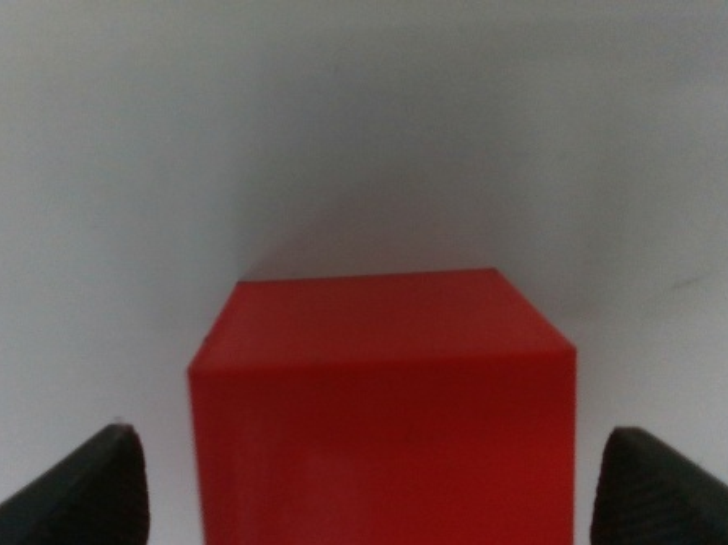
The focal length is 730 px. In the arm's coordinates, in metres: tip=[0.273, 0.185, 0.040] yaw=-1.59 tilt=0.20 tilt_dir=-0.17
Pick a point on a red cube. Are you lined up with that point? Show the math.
Red cube: pixel (385, 383)
Where the gripper would land: (363, 494)
Offset right in the picture ≈ 0.002 m
Offset up in the picture ≈ 0.025 m
Picture right, in the arm's axes = (cos(yaw), sin(yaw)) = (cos(-1.59), sin(-1.59)) = (-0.019, -1.000)
Picture up, in the arm's axes = (-sin(yaw), cos(yaw)) = (1.000, -0.019)
Move = offset right × picture right + offset up × picture up = 0.002 × (-0.019, -1.000) + 0.025 × (1.000, -0.019) = (0.025, -0.002) m
New position = tip + move = (0.273, 0.185) + (0.025, -0.002) = (0.298, 0.183) m
Length of the move = √(0.025² + (-0.002)²) = 0.025 m
Lined up (within 0.02 m)? 0.025 ≥ 0.02, so no
